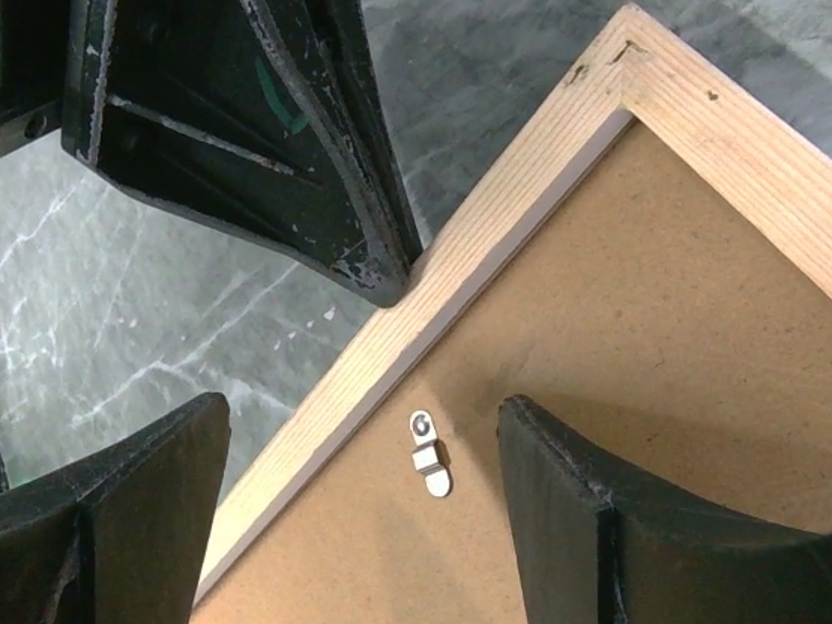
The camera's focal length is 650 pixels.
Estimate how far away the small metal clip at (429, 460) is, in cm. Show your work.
Real span: about 2.3 cm
Opposite edges: (414, 412), (440, 496)
Span in the image = sqrt((440 - 414)^2 + (496 - 412)^2) = 88 px
Depth = focal length * real span / span in the image = 650 * 2.3 / 88 = 17.0 cm
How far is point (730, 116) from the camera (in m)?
0.12
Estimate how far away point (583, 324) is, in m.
0.14
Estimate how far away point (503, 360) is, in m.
0.16
